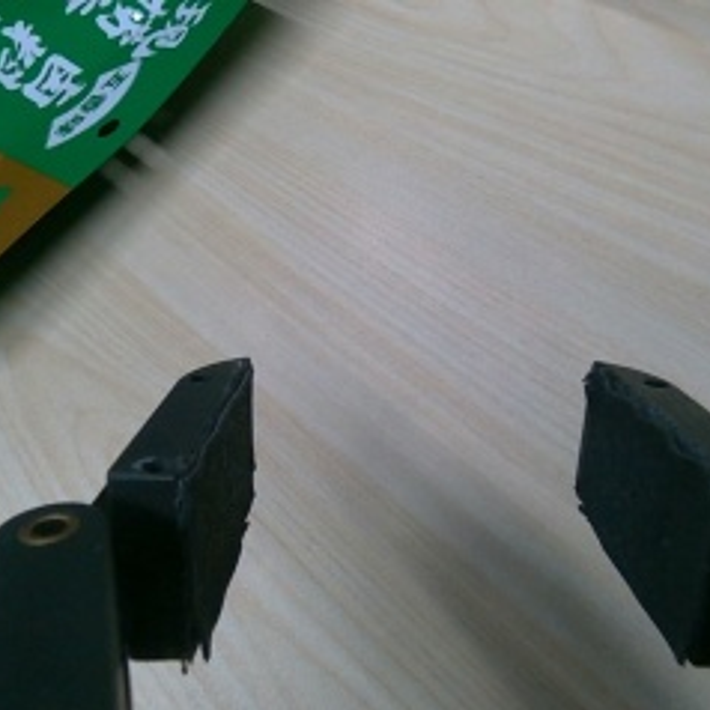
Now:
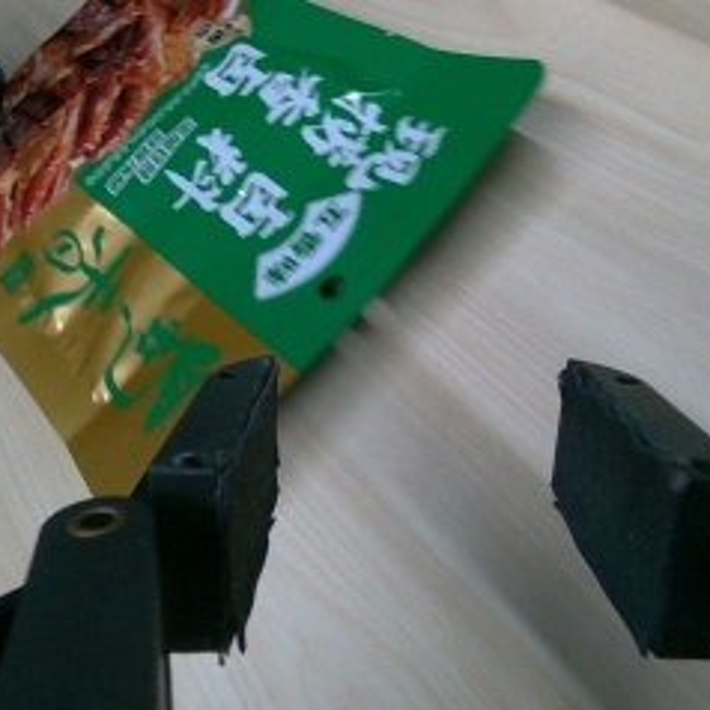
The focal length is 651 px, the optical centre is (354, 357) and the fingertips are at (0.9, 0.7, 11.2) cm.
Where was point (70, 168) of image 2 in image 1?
out of view
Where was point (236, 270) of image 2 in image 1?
[33, 132]
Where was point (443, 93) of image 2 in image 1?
out of view
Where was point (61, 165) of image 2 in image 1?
out of view
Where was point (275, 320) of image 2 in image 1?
[60, 160]
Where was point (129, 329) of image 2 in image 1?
out of view
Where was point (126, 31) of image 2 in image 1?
out of view
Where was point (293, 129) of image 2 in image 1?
[89, 18]
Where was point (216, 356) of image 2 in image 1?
[7, 194]
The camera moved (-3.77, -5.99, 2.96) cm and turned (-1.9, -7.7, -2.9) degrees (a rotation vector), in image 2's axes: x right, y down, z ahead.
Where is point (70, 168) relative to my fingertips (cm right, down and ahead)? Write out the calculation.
In image 1: out of view, so can't triangulate
Depth by eye ~ 23.2 cm
Right of the camera = (x - centre x) * depth / focal length = (70 - 354) * 23.2 / 651 = -10.1 cm
Down from the camera = (y - centre y) * depth / focal length = (168 - 357) * 23.2 / 651 = -6.7 cm
From the fingertips = (right, down, depth) - fingertips = (-10.1, -6.7, 23.2) - (0.9, 0.7, 11.2) = (-11.0, -7.4, 12.0) cm
Would the fingertips close on that exact spot? no
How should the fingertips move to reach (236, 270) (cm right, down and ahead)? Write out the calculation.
In image 1: (33, 132)
Lens distortion: small
Without the rotation = (33, 132) rotated by (1.9, 7.7, 2.9) degrees = (144, 107)
Parallax in y = 107 - 270 = -163 px
Pixels from centre = 107 - 357 = -250 px
Depth = (focal length * move down - pixels from centre * move ahead) / parallax = (651 * (-5.99) - (-250) * 2.96) / (-163) = (-3899.49 - (-740)) / (-163) = -3159.49 / (-163) = 19.4 cm
Right of the camera = (x - centre x) * depth / focal length = (236 - 354) * 19.4 / 651 = -3.5 cm
Down from the camera = (y - centre y) * depth / focal length = (270 - 357) * 19.4 / 651 = -2.6 cm
From the fingertips = (right, down, depth) - fingertips = (-3.5, -2.6, 19.4) - (0.9, 0.7, 11.2) = (-4.4, -3.3, 8.2) cm
Would the fingertips close on that exact spot? no
